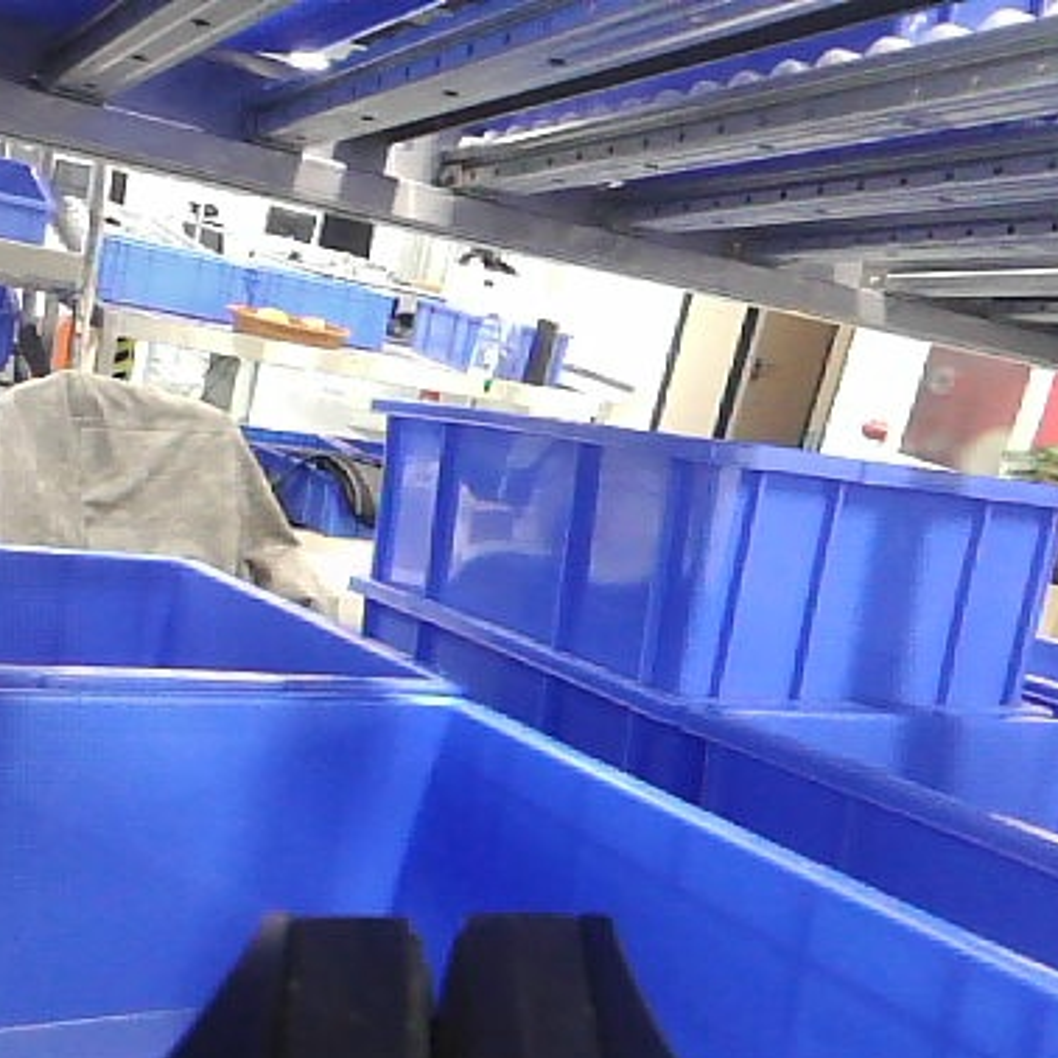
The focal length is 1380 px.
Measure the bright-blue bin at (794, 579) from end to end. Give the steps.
Physical size ≈ 49.7 cm
Edge pixels: (378, 527), (1039, 610)
Size in the image = √((1039 − 378)² + (610 − 527)²) = 666 px
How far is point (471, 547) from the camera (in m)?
1.050
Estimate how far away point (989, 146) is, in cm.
87.5
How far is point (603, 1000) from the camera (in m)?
0.104
